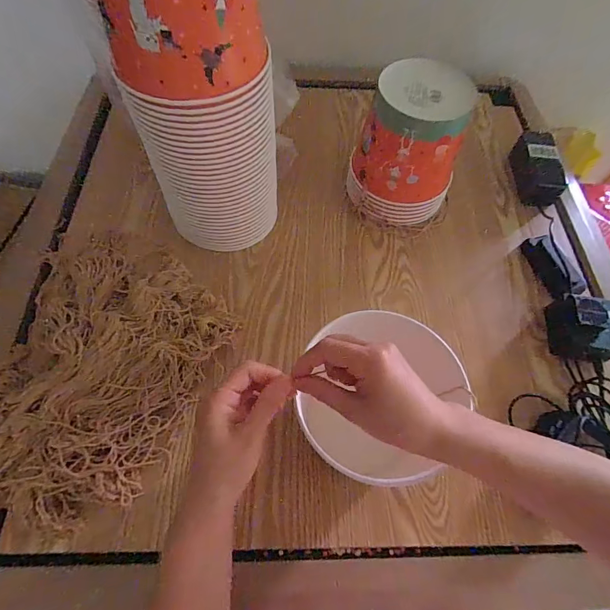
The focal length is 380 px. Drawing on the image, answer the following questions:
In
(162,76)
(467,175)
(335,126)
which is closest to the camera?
(162,76)

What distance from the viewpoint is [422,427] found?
27.3 centimetres

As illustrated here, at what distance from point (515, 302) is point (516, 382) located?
0.123m

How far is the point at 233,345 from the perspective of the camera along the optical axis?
1.639ft

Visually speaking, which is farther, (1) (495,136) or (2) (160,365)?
(1) (495,136)

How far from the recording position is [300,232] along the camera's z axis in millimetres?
596

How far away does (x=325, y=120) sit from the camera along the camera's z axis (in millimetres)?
749

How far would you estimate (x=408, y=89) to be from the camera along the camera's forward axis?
1.661ft

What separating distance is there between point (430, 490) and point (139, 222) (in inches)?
21.80

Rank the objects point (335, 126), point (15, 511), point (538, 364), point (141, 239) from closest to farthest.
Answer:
point (15, 511) < point (538, 364) < point (141, 239) < point (335, 126)

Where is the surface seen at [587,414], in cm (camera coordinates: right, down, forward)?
(34.8, 13.5, 46.6)

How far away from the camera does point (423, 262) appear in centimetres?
58.5

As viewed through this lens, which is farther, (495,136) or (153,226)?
(495,136)

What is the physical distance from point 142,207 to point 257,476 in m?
0.447

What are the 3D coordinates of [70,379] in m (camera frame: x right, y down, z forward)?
(-0.255, 0.081, 0.410)

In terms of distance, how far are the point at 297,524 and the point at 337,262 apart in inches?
13.83

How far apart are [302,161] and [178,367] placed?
417 mm

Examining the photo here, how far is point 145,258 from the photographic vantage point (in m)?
0.542

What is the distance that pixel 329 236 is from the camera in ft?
1.960

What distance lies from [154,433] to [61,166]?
52.9 centimetres

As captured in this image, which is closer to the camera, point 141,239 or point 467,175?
point 141,239

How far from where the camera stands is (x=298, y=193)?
2.075 ft

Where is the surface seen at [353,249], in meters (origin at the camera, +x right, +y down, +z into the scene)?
(0.075, -0.087, 0.588)
